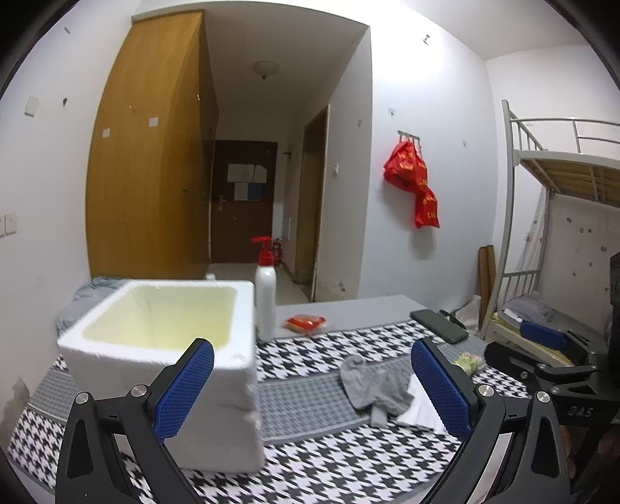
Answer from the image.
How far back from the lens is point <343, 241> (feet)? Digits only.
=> 5.9
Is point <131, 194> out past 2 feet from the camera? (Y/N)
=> Y
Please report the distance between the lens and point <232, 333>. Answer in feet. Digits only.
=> 0.6
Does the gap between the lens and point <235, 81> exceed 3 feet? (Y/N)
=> Y
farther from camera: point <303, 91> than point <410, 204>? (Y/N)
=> Y
